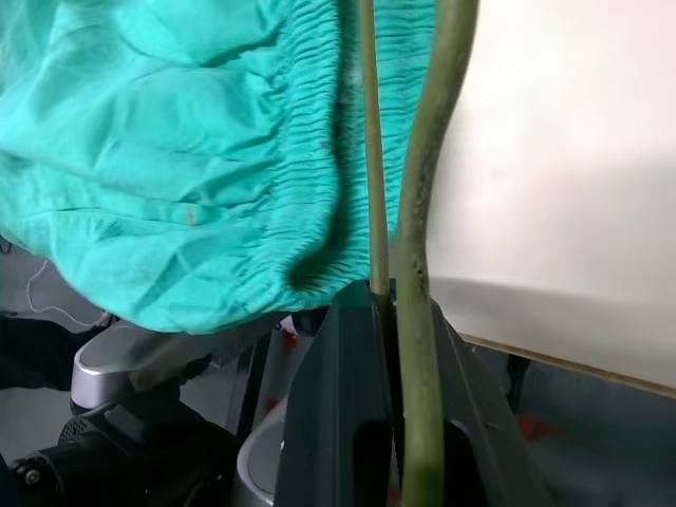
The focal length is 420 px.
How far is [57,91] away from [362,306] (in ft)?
0.59

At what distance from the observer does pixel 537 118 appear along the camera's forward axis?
0.11 metres

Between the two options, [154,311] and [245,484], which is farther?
[245,484]

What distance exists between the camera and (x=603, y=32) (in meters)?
0.10

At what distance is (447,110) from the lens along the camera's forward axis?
2.48 inches

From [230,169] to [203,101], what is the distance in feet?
0.10

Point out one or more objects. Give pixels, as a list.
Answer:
- wire hanger (423, 211)

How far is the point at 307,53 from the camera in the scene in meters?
0.12

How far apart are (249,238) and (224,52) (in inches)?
2.61

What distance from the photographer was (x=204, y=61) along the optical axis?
147 mm

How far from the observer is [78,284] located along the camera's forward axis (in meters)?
0.18

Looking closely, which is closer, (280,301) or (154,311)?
(280,301)

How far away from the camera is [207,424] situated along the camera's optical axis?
335 millimetres

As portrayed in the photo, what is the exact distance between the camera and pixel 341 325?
2.84 inches

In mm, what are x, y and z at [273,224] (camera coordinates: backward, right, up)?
(-126, -18, 9)

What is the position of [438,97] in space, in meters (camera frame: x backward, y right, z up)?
(-0.062, 0.016, 0.023)

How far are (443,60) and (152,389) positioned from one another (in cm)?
41.1

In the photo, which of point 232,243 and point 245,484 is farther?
point 245,484
